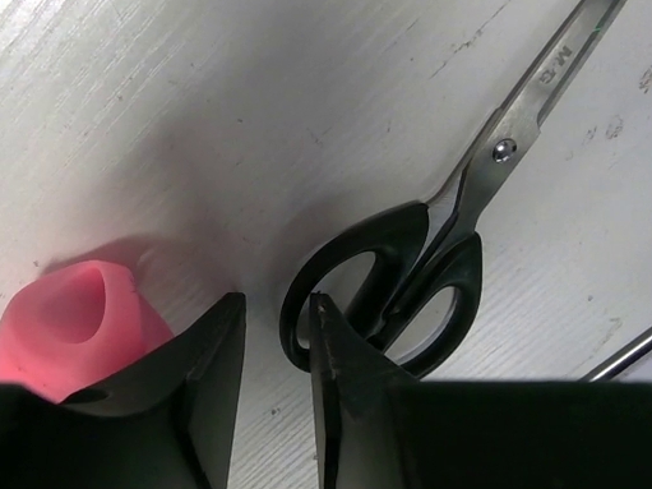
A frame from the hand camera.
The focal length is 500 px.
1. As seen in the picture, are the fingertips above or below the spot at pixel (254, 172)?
Below
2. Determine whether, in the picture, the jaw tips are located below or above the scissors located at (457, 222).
Below
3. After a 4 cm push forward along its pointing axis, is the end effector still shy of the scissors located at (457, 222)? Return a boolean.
False
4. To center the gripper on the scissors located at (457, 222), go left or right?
right
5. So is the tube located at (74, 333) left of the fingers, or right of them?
left
